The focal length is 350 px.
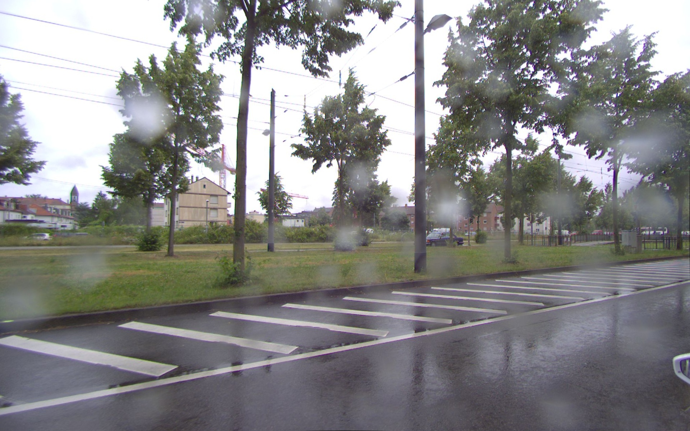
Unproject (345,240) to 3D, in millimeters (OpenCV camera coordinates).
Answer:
(-143, 1331, 22136)

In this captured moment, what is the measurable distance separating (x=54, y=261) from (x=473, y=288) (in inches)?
538

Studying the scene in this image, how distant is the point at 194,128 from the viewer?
55.2ft

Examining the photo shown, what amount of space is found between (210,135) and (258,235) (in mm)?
25087

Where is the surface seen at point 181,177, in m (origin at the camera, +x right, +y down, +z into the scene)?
(-13.06, -3.03, 27.80)

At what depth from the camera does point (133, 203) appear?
6901 cm

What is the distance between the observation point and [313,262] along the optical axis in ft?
40.5

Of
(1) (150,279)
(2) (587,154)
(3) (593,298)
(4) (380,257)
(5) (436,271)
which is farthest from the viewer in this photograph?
(2) (587,154)

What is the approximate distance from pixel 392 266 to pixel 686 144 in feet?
78.0

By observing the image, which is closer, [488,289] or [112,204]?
[488,289]

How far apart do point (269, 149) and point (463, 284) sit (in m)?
14.3

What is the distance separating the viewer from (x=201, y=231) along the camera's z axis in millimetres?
38489

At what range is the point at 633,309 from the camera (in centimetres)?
2362

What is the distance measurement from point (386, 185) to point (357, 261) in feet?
82.1

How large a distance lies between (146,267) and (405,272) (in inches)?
287

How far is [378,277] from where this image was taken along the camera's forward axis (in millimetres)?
8584

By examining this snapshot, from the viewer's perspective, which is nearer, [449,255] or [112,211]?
[449,255]

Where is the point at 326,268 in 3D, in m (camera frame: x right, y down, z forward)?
(-0.65, 1.44, 10.60)

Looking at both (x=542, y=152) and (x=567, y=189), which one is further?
(x=567, y=189)

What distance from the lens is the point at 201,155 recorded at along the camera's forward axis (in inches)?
685

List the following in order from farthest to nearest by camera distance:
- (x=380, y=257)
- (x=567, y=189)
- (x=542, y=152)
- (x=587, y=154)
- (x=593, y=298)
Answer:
(x=567, y=189) > (x=542, y=152) > (x=587, y=154) > (x=380, y=257) > (x=593, y=298)

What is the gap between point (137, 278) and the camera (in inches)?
320

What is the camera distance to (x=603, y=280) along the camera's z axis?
988 cm
